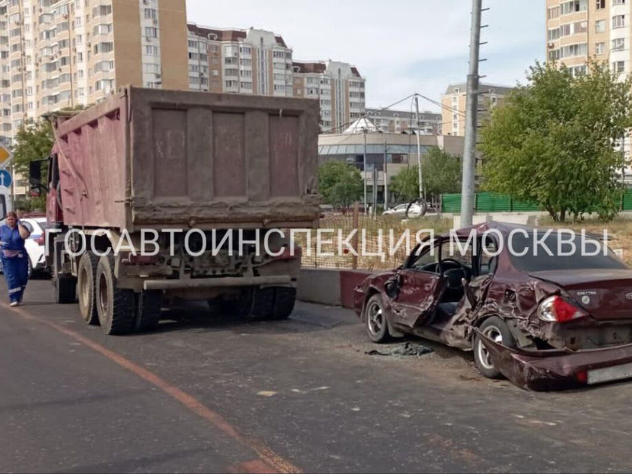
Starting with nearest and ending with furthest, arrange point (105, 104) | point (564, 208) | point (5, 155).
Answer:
point (105, 104), point (5, 155), point (564, 208)

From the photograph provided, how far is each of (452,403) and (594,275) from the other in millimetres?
1771

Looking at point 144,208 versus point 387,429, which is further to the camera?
point 144,208

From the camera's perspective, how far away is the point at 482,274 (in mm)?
7684

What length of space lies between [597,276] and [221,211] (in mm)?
4992

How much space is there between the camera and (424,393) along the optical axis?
21.9 ft

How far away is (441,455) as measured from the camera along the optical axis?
4.91 metres

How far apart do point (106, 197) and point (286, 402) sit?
4.97 metres

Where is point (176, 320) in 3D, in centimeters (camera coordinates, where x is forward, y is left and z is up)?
(1149, 216, -129)

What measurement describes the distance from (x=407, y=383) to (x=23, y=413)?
3.44 m

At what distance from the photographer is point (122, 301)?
9863 millimetres

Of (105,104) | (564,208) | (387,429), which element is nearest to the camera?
(387,429)

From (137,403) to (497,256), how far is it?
3.71 meters

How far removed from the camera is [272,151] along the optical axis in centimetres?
1025

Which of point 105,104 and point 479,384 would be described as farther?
point 105,104

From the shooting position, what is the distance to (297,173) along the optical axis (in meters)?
10.4

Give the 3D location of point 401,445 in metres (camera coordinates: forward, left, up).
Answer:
(5.16, -0.60, -1.45)

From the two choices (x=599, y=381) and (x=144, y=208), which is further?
(x=144, y=208)

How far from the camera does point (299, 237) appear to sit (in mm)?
15205

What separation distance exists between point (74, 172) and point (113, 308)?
120 inches

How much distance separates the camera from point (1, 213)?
75.0 ft

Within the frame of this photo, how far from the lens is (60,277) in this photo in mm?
13396

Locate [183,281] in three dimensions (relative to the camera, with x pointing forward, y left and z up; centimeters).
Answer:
(988, 176, -60)
